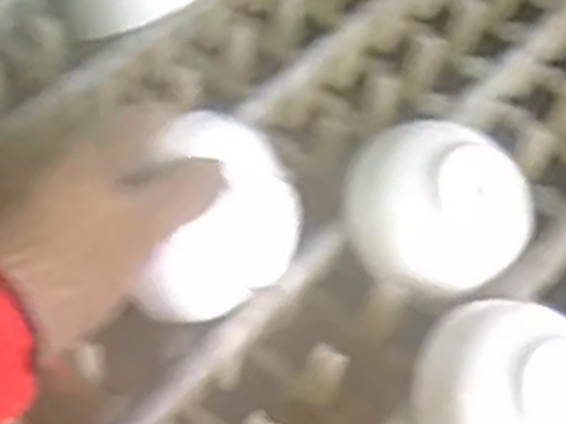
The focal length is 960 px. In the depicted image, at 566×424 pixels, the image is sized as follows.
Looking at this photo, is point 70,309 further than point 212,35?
No

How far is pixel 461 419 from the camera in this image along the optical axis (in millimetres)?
460

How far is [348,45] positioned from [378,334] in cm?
22.6

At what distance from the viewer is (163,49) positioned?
0.69 meters

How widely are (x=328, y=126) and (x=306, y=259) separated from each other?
0.12 m

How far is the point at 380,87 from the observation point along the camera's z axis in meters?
0.65

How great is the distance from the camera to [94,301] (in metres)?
0.40

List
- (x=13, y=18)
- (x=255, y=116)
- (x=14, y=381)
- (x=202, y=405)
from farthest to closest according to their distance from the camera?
1. (x=13, y=18)
2. (x=255, y=116)
3. (x=202, y=405)
4. (x=14, y=381)

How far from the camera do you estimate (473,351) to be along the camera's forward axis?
0.47 metres

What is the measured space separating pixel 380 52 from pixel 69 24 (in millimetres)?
224

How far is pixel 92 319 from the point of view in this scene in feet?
1.35

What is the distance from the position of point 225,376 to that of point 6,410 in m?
0.16

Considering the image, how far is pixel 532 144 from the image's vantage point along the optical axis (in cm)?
61.8

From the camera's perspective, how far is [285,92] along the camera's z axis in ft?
2.09

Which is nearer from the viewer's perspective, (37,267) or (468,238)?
(37,267)

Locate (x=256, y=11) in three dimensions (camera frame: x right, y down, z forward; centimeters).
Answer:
(-2.0, -15.2, 74.1)

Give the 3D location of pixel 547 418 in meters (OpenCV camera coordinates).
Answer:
(0.128, 0.099, 0.458)

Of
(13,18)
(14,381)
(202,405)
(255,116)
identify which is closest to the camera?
(14,381)

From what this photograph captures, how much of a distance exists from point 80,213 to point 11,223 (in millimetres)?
27

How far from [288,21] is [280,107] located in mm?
102

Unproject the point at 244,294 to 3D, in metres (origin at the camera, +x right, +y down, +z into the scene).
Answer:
(-0.021, 0.045, 0.528)

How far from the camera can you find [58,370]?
0.52 meters

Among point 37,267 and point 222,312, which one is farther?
point 222,312
